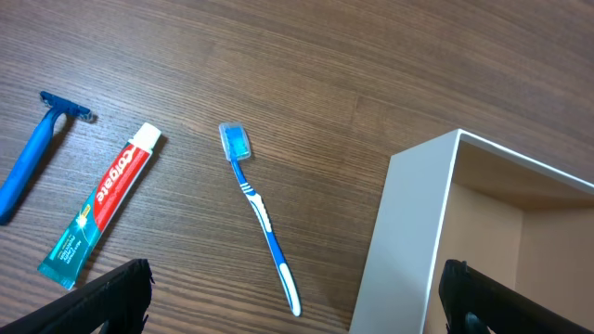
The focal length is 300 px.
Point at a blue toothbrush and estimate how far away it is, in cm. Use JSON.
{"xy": [234, 137], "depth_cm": 28.3}
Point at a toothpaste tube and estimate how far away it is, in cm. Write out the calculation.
Position in the image: (60, 267)
Edge pixels: (53, 279), (154, 127)
Size in the image = √((154 − 53)² + (279 − 127)²) = 182 px
Real size ≈ 14.4 cm
Distance = focal length × real size / size in the image = 300 × 14.4 / 182 = 23.7 cm
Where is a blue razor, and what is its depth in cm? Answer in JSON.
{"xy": [62, 107], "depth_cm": 25.5}
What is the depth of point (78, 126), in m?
0.266
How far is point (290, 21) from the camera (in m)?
0.334
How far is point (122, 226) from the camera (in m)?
0.259
